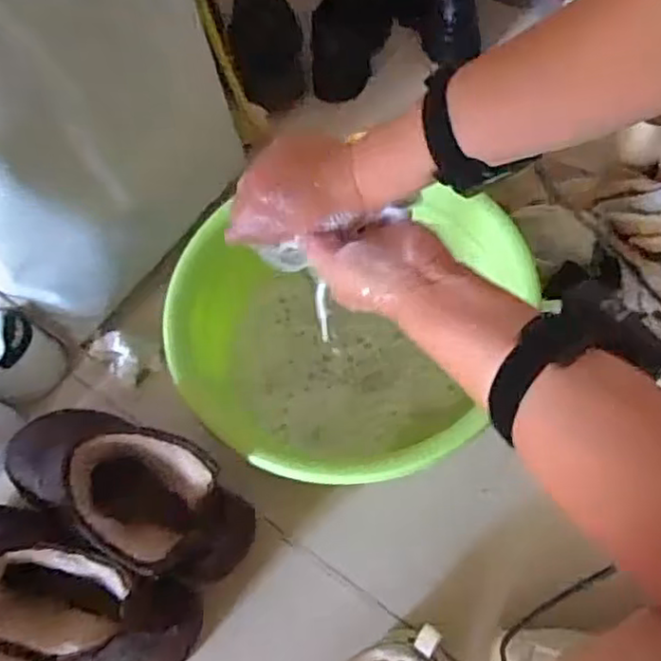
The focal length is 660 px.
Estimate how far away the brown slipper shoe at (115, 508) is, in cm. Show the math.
Edge pixels: (18, 430), (247, 554)
Real span parallel to the image plane: about 24.1 cm
Span in pixels = sqrt((247 - 18)^2 + (554 - 430)^2) = 260 px
Distance from the camera = focal length * real span / span in pixels = 660 * 24.1 / 260 = 61.2 cm
